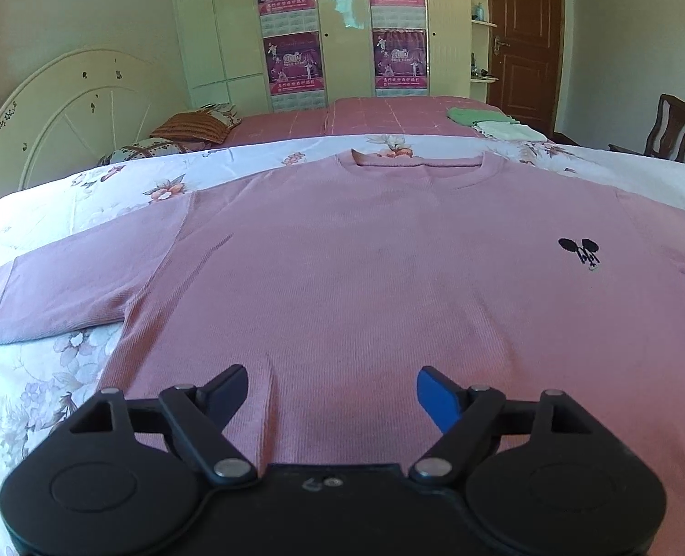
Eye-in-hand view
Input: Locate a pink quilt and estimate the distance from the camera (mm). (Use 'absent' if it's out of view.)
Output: 380,117, 1395 millimeters
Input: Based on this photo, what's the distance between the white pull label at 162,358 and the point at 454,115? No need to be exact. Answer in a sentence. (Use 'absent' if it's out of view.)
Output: absent
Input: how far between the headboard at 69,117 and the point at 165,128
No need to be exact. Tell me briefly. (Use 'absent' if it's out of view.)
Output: ~560 millimeters
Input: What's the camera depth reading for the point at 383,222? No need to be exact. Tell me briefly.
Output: Estimated at 285 millimeters.
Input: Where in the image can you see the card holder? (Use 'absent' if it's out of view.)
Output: absent
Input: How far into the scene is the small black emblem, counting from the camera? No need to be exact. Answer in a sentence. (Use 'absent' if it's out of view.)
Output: Its depth is about 245 millimeters.
